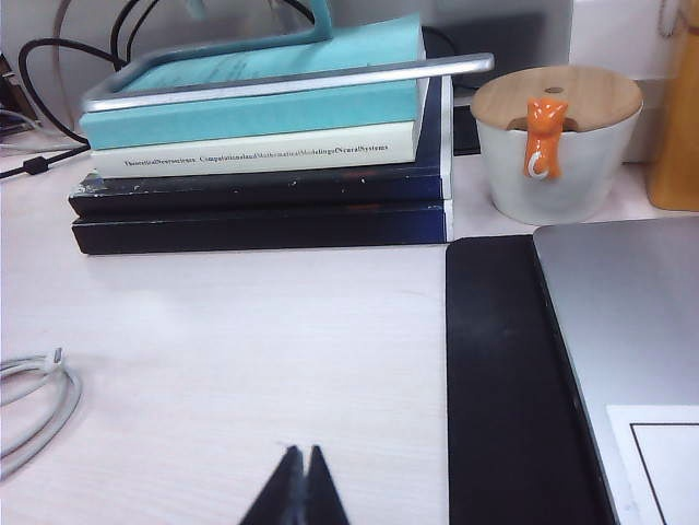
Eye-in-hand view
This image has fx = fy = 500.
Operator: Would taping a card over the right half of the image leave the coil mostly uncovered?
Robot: yes
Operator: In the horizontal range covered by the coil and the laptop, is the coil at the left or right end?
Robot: left
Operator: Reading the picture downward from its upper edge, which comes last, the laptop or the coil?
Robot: the coil
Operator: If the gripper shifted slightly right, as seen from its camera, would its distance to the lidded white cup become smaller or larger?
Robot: smaller
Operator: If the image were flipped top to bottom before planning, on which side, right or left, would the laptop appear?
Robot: right
